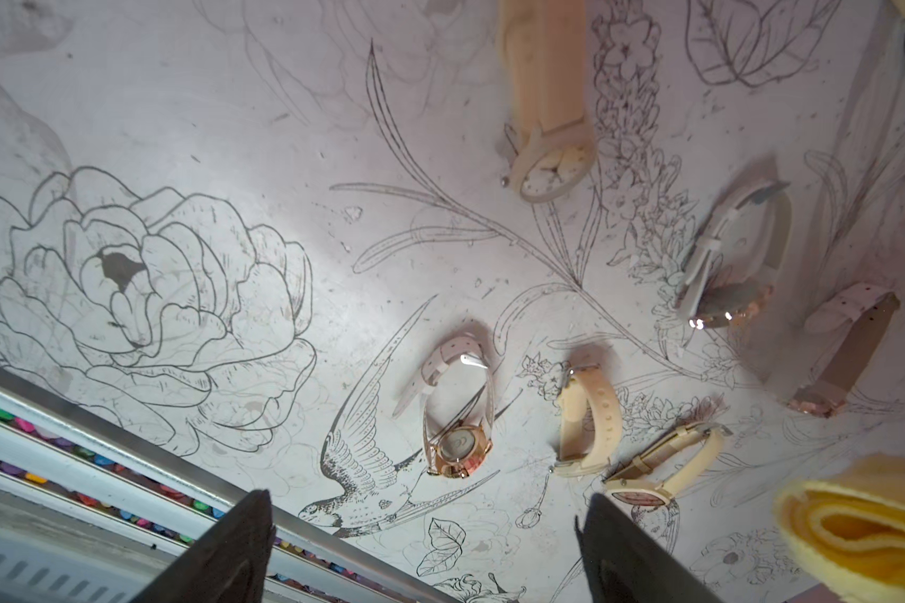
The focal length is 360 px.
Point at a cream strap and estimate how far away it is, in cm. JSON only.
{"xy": [589, 391], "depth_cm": 17.8}
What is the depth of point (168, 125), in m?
0.124
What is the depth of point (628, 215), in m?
0.165
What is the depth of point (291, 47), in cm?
11.9
